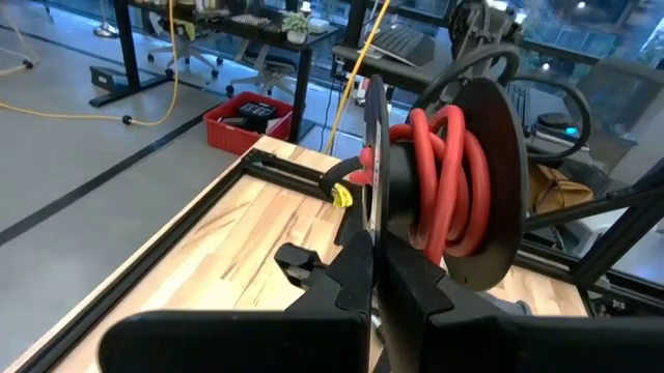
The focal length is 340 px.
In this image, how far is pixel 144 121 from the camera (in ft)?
7.81

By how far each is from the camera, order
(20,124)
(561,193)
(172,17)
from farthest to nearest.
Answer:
(20,124), (172,17), (561,193)

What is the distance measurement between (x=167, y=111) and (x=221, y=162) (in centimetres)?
79.5

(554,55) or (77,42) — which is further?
(77,42)

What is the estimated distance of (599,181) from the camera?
1.20 meters

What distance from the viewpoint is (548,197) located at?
123.2 cm

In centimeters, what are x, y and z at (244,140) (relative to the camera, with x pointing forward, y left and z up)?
(217.7, 58.9, 32.1)

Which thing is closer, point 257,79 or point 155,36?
point 257,79

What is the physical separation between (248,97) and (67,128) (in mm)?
1173

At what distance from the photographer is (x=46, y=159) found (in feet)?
6.10

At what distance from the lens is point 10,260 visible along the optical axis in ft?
4.40

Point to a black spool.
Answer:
(502, 192)

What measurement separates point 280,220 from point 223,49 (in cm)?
311.7

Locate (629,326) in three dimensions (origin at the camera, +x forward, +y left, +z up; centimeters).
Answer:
(3.3, -3.0, -1.4)

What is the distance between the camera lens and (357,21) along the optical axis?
98.3 cm

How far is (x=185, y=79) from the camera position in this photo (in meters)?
3.08

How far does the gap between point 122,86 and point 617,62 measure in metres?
3.11

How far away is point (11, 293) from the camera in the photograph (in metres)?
1.24
